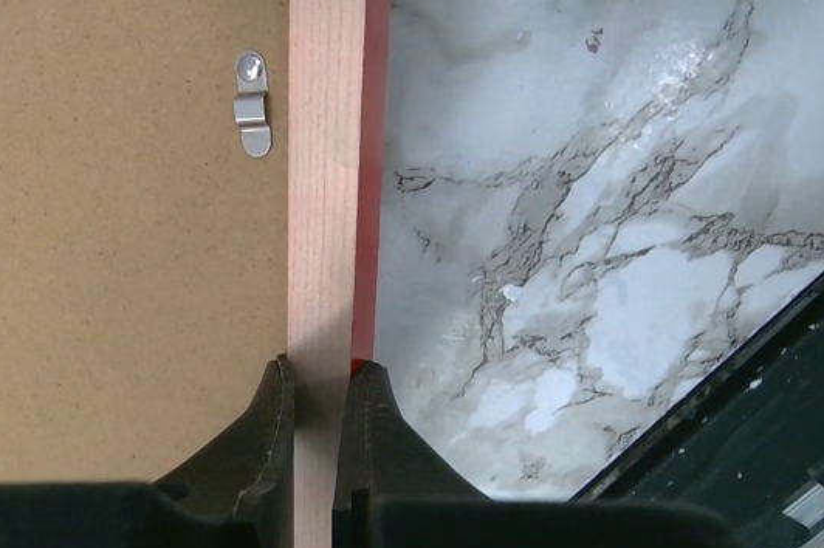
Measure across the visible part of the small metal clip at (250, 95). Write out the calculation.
Real span: about 2.6 cm
Edges: (247, 51), (255, 156)
Apparent span = sqrt((255 - 247)^2 + (156 - 51)^2) = 105 px
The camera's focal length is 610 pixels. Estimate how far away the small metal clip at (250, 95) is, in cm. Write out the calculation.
Depth = focal length * real span / apparent span = 610 * 2.6 / 105 = 15.1 cm
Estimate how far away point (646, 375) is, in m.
0.214
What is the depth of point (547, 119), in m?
0.192
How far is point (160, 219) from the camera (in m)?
0.170
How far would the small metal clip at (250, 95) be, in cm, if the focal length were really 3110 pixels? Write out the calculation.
Depth = focal length * real span / apparent span = 3110 * 2.6 / 105 = 77.0 cm
